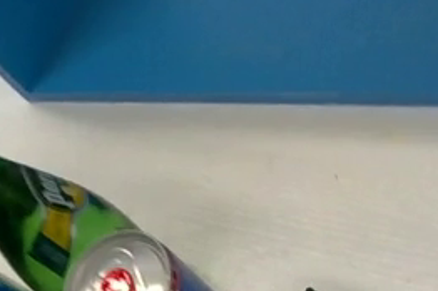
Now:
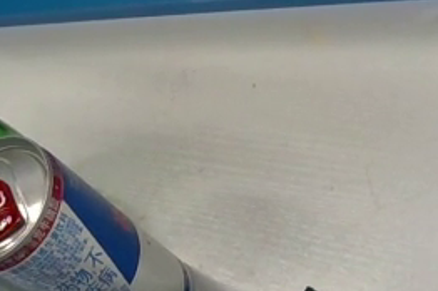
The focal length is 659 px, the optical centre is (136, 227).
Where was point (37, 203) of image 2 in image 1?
out of view
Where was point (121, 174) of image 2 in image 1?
[208, 250]
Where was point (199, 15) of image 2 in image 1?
[286, 107]
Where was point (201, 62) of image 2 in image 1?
[287, 151]
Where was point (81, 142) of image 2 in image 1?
[170, 217]
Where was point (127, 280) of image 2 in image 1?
out of view
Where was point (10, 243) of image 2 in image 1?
out of view
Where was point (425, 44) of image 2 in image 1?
out of view
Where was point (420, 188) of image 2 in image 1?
out of view
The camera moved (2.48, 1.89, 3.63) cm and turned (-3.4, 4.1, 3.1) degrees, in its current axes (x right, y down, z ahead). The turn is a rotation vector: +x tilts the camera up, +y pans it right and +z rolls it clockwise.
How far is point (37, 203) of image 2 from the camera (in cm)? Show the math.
Same point in image 1: out of view, so can't triangulate
Depth by eye ≈ 22.9 cm
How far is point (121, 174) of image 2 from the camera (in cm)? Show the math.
Same point in image 1: (208, 250)
Lens distortion: small
With the camera's turn undone = (208, 250) rotated by (3.4, -4.1, -3.1) degrees = (161, 208)
Shift in x = 161 − 121 = 40 px
Pixels from centre = 161 − 136 = 25 px
Depth = (focal length × move right − pixels from centre × move ahead) ÷ shift = (659 × 2.48 − 25 × 3.63) ÷ 40 = (1634.32 − 90.75) ÷ 40 = 1543.57 ÷ 40 = 38.6 cm
